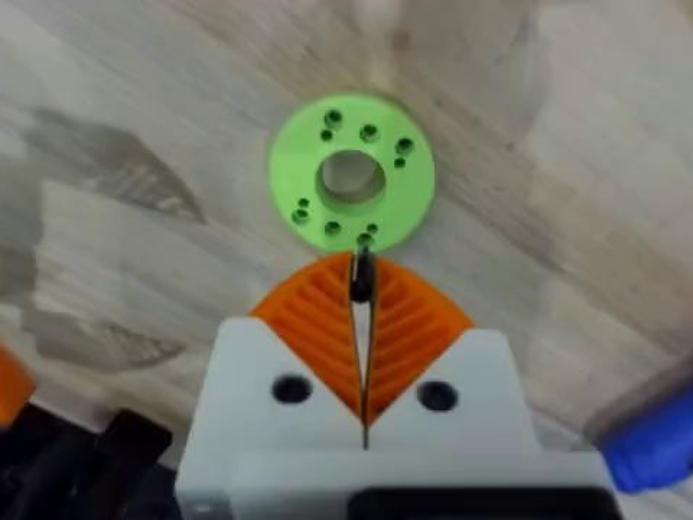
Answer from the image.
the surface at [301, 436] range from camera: 125 mm
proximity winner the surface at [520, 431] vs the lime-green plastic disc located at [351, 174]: The surface at [520, 431]
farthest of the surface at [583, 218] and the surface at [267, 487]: The surface at [583, 218]
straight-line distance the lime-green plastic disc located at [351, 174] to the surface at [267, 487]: 212 mm
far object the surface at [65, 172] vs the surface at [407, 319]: The surface at [65, 172]
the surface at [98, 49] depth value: 268 mm
